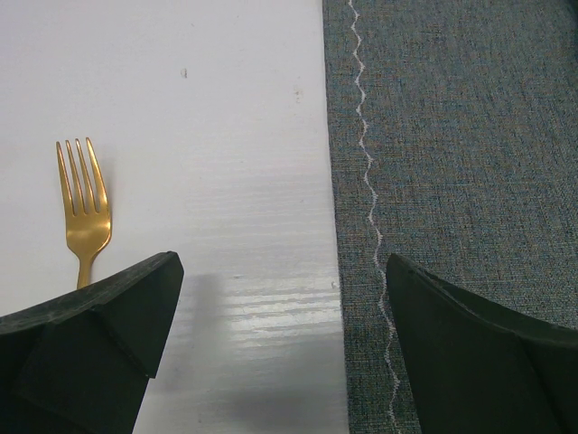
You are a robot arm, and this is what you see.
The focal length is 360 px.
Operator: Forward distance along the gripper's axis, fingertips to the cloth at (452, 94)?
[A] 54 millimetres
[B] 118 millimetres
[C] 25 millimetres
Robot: [B] 118 millimetres
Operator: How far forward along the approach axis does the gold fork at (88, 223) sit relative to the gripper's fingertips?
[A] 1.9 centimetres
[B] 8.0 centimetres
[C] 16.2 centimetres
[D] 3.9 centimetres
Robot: [D] 3.9 centimetres
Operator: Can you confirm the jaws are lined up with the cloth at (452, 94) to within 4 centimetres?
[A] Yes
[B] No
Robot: [B] No
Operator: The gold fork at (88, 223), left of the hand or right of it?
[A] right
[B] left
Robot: [B] left
